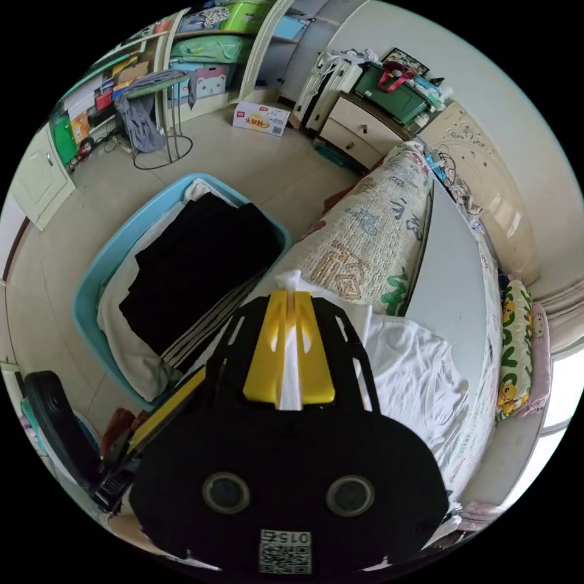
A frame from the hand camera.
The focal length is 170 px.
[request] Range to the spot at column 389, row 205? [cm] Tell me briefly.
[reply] The distance between the lens and the spot at column 389, row 205 is 36.3 centimeters.
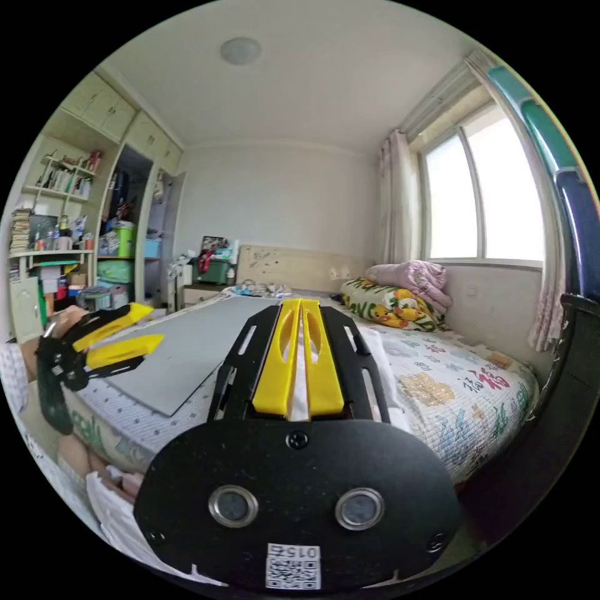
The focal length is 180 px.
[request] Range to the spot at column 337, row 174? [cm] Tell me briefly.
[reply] The distance between the lens and the spot at column 337, row 174 is 247.2 centimeters.
